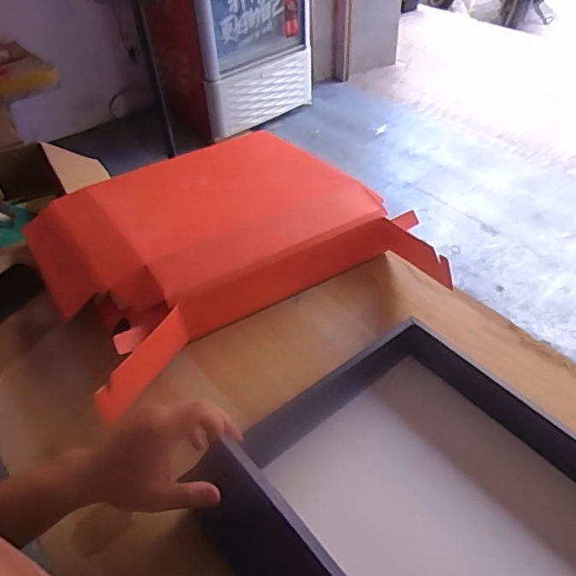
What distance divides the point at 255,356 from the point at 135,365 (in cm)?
16.1

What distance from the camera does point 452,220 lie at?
93.18 inches

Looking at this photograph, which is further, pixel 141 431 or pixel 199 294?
pixel 199 294

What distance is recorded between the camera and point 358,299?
0.791 meters

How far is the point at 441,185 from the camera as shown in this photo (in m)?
2.655

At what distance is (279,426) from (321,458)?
0.098 metres

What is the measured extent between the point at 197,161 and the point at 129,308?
0.385 meters

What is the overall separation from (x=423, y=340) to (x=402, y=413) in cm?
9.4

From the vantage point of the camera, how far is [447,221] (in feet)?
7.743

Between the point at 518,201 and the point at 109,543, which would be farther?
the point at 518,201

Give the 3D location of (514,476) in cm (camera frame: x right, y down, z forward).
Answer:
(25.6, 21.3, 60.7)

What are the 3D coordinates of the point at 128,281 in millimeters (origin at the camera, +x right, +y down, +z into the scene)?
(-217, -9, 729)

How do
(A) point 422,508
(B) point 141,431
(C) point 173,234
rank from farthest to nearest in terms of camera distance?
(C) point 173,234, (A) point 422,508, (B) point 141,431

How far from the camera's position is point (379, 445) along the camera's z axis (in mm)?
657

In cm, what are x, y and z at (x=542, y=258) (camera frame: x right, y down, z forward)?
(102.8, -11.9, 216.9)

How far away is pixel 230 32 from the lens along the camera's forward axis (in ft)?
8.719

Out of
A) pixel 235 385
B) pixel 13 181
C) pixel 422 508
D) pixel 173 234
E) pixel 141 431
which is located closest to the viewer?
pixel 141 431

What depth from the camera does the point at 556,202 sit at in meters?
2.487

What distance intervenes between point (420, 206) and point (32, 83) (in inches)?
69.64

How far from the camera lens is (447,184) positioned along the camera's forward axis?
265.3 centimetres

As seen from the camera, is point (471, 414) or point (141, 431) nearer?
point (141, 431)

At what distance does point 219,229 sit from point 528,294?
1589 mm

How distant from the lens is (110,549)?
54.6cm
